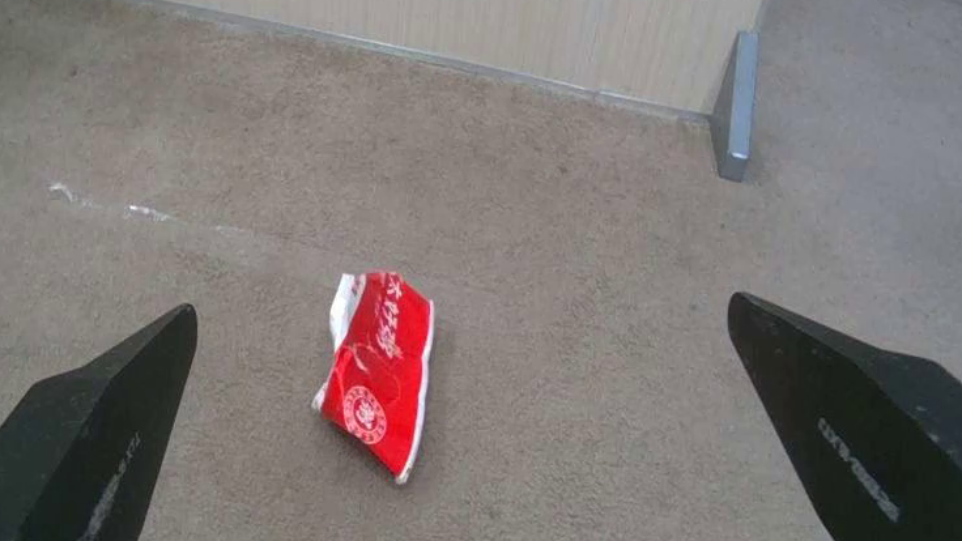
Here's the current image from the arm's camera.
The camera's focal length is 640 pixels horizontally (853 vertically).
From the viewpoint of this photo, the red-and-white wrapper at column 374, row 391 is 52.3 cm away.
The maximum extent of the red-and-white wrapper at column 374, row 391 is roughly 15.1 cm.
